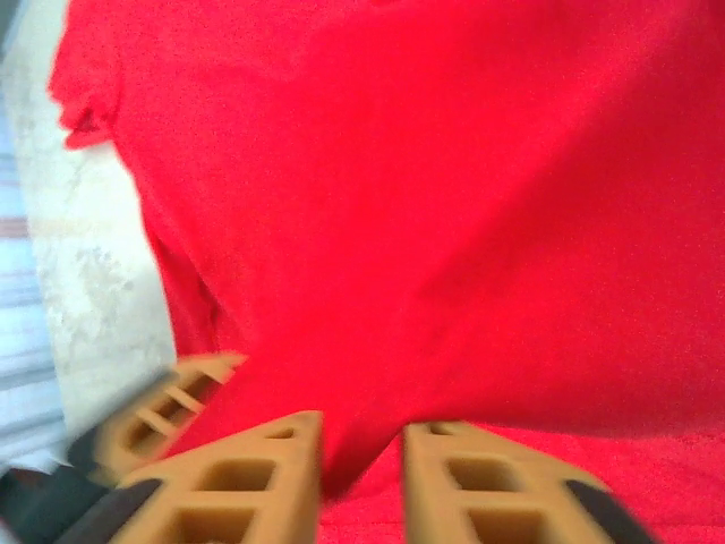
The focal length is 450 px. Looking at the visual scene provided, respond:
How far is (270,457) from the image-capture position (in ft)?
0.235

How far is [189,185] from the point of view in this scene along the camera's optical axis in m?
0.347

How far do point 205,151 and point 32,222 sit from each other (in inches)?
18.08

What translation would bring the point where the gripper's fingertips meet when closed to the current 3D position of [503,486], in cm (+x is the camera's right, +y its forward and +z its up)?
(2.2, -2.4, 0.0)

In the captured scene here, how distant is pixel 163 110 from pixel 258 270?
0.561 ft

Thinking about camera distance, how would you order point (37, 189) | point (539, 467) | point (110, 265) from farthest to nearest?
point (37, 189), point (110, 265), point (539, 467)

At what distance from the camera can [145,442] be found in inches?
5.53

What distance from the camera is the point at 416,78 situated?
0.219m

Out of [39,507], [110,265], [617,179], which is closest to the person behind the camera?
[39,507]

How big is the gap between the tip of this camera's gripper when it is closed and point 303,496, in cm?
3.4

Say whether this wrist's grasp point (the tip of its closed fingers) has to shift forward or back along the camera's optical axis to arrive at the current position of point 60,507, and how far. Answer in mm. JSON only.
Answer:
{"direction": "forward", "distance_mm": 28}

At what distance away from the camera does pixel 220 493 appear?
0.061 meters

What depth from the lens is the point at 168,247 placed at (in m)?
0.383

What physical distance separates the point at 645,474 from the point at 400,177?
0.558ft

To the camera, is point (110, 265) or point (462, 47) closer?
point (462, 47)

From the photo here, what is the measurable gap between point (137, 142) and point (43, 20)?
1.005 feet

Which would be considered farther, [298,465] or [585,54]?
[585,54]

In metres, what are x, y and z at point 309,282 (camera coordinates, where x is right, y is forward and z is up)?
(-0.030, 0.273, -0.008)

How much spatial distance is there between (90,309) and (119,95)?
0.841ft

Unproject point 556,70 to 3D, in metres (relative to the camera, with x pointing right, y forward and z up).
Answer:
(0.079, 0.177, 0.079)

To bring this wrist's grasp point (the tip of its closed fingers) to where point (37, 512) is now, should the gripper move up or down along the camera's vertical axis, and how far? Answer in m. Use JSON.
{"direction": "down", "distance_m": 0.033}

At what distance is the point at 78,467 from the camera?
0.129 m

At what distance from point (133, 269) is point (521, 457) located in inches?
17.90

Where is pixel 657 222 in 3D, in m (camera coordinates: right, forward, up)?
(0.105, 0.155, 0.016)

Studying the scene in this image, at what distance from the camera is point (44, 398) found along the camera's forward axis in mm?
656

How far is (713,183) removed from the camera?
0.484 feet

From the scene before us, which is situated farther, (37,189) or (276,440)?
(37,189)
